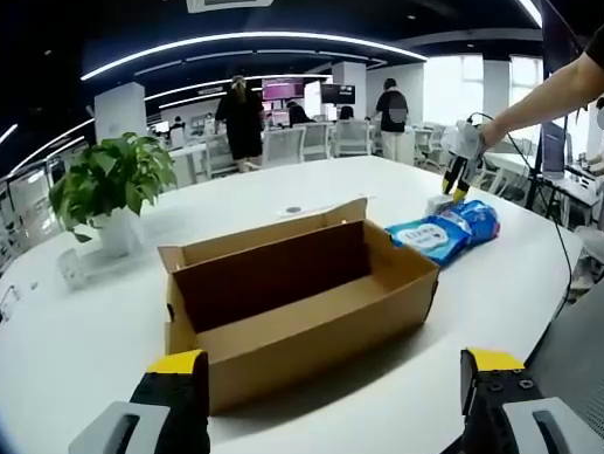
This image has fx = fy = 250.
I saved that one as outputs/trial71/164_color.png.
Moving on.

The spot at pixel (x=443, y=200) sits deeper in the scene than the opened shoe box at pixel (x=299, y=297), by 152 mm.
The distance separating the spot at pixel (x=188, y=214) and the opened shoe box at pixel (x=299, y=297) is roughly 529 mm.
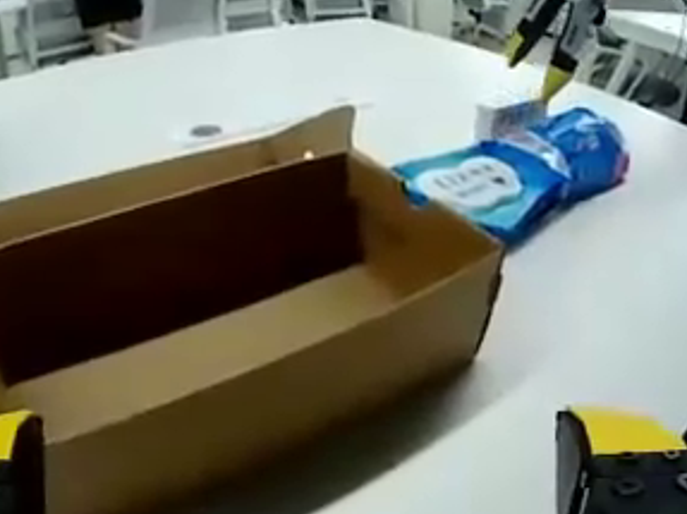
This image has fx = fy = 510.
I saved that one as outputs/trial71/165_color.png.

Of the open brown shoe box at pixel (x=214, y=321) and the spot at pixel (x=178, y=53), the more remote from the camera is the spot at pixel (x=178, y=53).
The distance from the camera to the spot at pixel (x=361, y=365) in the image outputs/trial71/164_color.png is 236 mm.
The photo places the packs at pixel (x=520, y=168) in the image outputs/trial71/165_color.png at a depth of 475 mm.
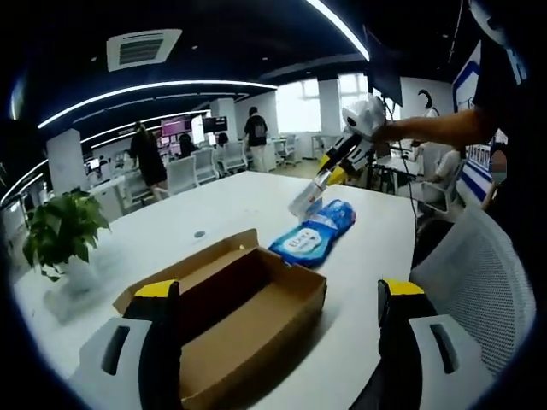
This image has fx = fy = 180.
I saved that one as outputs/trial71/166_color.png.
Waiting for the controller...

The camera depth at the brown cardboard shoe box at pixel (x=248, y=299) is 318 mm.
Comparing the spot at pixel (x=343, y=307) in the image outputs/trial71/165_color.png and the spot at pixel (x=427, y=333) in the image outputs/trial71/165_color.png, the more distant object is the spot at pixel (x=343, y=307) in the image outputs/trial71/165_color.png.
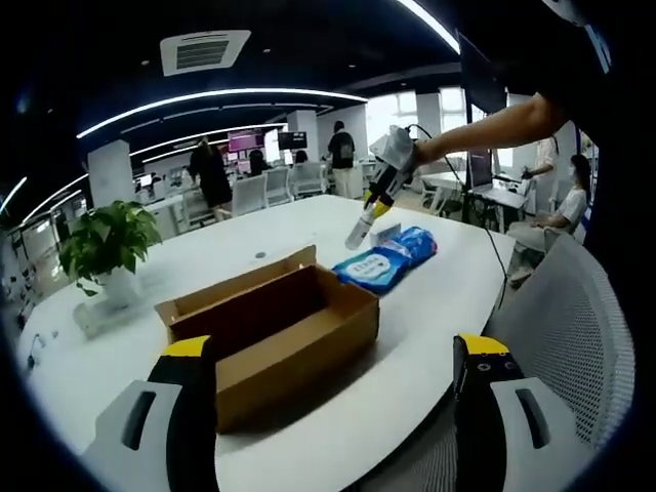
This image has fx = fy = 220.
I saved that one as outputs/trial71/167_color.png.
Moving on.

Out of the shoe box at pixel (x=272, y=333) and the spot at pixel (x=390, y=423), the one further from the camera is the shoe box at pixel (x=272, y=333).
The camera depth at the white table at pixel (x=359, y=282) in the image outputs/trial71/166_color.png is 332 mm.
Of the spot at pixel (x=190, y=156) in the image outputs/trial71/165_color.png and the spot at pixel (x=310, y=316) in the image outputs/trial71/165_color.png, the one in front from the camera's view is the spot at pixel (x=310, y=316) in the image outputs/trial71/165_color.png.
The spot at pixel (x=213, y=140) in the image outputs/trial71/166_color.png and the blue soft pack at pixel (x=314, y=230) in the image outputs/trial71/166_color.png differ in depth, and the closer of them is the blue soft pack at pixel (x=314, y=230) in the image outputs/trial71/166_color.png.
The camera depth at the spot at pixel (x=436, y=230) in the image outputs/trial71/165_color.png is 313 mm.
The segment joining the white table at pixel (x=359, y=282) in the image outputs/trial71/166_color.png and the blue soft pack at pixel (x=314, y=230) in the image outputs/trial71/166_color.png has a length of 195 mm.
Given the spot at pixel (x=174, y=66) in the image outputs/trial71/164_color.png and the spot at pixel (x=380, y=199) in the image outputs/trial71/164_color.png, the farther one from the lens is the spot at pixel (x=174, y=66) in the image outputs/trial71/164_color.png.
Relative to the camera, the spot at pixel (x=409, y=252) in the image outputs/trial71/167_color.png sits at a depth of 518 mm.
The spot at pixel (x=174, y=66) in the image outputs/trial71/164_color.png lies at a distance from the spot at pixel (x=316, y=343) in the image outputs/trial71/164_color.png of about 6138 mm.
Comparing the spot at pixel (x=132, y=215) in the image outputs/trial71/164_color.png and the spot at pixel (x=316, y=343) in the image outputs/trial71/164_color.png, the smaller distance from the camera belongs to the spot at pixel (x=316, y=343) in the image outputs/trial71/164_color.png.
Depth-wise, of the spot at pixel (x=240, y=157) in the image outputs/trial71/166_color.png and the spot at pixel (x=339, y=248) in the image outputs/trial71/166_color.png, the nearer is the spot at pixel (x=339, y=248) in the image outputs/trial71/166_color.png.
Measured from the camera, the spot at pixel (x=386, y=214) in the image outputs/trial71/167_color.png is 924 mm away.
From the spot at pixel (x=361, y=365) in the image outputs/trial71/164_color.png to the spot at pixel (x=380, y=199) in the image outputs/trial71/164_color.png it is 528 mm.
